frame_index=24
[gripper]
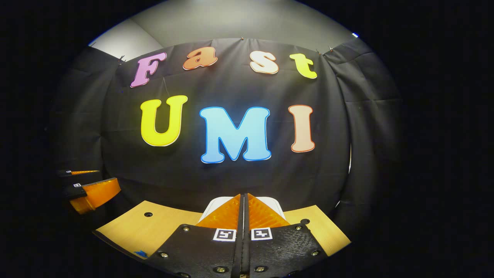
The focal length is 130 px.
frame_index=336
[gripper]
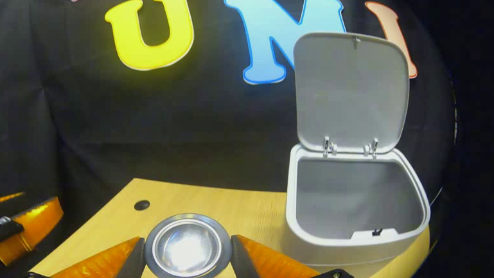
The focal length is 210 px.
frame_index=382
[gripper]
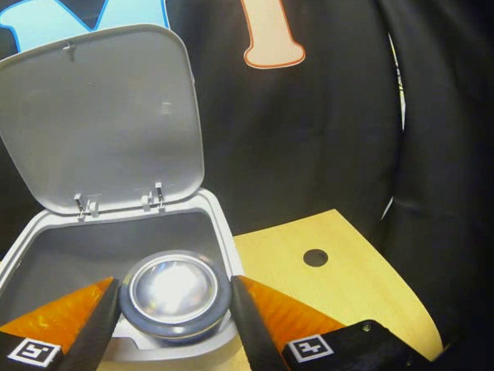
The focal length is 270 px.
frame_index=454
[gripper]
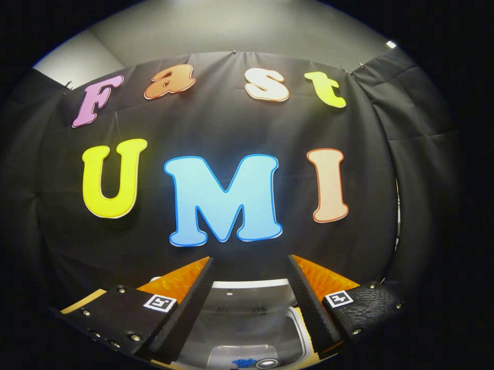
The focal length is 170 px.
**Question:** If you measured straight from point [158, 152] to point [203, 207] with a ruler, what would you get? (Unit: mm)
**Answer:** 239 millimetres

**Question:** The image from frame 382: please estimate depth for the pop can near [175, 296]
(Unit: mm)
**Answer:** 122 millimetres

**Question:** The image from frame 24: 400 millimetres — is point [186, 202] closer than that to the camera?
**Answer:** No

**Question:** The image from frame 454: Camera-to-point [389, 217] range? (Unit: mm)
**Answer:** 508 millimetres

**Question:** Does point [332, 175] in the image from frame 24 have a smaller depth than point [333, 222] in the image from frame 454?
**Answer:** No

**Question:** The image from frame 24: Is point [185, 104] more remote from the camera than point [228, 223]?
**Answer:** Yes

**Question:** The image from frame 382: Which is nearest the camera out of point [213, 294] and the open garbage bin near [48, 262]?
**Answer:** Point [213, 294]

